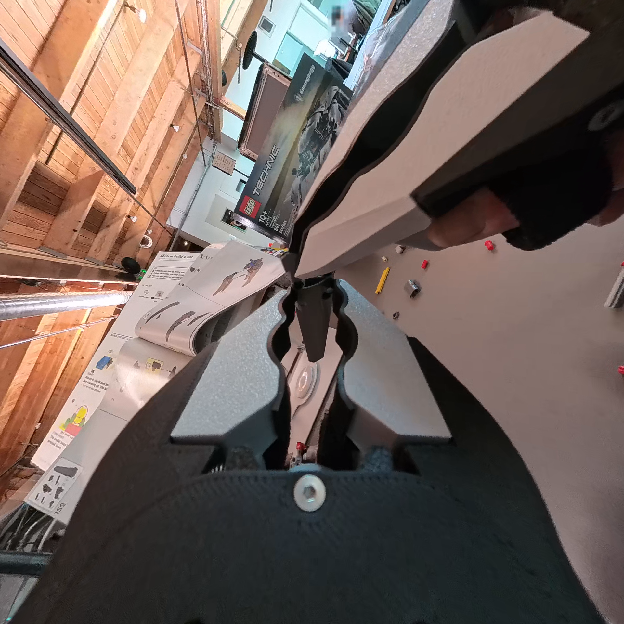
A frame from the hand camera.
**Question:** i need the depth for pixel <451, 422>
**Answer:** 6.6cm

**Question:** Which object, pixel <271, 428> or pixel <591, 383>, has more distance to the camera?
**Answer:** pixel <591, 383>

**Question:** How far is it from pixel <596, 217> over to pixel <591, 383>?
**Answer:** 10.8cm

